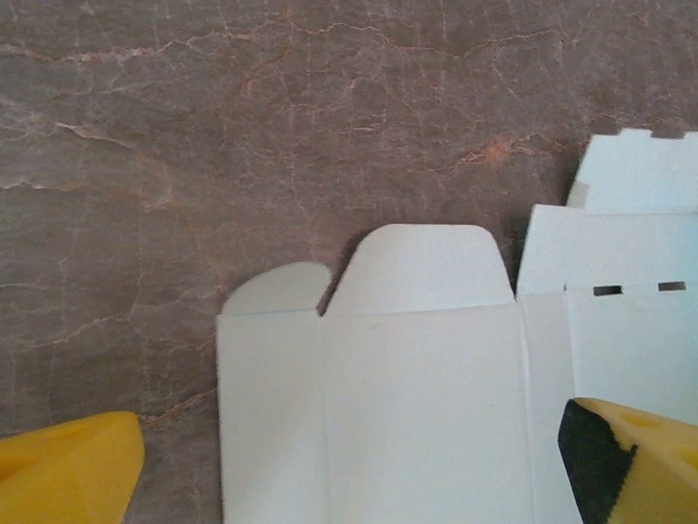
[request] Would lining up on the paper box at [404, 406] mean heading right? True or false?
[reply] True.
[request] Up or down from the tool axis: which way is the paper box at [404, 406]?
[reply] Down.
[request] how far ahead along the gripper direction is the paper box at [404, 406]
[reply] 6.9 centimetres.
